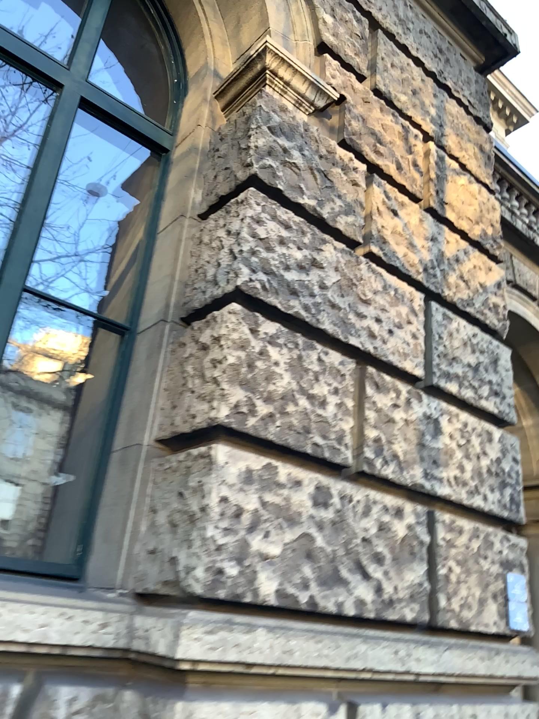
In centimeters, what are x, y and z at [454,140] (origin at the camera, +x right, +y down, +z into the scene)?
(112, -128, 362)

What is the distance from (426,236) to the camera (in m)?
3.13

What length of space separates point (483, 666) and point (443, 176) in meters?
2.48

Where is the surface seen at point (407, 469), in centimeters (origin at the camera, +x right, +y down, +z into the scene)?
(58, 49, 251)

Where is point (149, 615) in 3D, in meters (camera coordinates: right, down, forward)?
(-0.34, 0.74, 1.70)

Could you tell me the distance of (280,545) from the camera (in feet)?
6.41

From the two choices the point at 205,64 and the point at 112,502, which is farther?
the point at 205,64

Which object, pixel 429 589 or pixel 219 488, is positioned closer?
pixel 219 488

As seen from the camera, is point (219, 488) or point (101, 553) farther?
point (101, 553)

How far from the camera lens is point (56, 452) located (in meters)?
2.18

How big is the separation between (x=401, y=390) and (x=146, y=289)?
1184 millimetres

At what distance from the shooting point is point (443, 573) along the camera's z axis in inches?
97.0

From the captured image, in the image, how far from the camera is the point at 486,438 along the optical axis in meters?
2.94

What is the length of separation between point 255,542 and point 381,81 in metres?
2.56

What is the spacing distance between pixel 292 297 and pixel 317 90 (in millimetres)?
1158

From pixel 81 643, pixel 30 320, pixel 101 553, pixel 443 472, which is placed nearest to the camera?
pixel 81 643

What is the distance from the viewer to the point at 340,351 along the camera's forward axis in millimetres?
2439

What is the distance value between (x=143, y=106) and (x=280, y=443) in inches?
103

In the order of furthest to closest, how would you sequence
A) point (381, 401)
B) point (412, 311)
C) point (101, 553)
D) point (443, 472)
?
point (412, 311), point (443, 472), point (381, 401), point (101, 553)

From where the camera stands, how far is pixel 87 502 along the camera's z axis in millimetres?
2217

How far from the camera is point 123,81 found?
12.7ft

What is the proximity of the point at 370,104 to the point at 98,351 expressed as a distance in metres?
2.00

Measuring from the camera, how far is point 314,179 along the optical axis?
258 cm
